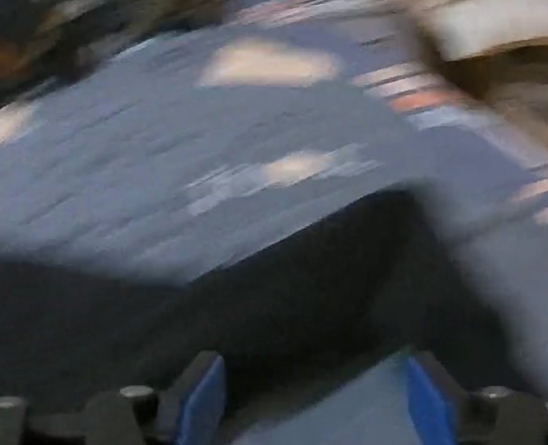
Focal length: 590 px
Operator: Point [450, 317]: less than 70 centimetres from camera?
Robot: Yes.
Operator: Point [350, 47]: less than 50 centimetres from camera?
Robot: No.
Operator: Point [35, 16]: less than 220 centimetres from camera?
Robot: Yes.
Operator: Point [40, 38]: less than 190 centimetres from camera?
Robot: Yes.
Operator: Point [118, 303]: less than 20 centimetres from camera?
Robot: No.
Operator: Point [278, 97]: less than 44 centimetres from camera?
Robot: No.
